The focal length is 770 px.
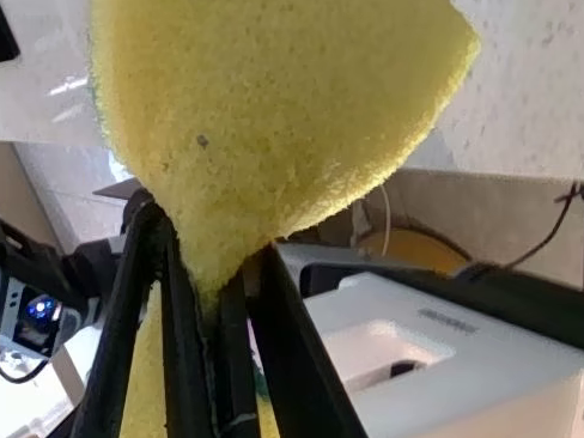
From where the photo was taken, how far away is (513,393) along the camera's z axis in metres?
0.432

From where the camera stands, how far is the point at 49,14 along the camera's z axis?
0.717 metres

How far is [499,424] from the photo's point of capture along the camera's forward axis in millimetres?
426

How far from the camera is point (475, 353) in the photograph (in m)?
0.472

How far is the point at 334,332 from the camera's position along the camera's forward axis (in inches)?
19.84

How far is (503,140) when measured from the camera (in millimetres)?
403

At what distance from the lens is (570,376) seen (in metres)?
0.454

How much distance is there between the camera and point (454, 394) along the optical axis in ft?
1.397

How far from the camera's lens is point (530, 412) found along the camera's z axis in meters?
0.441
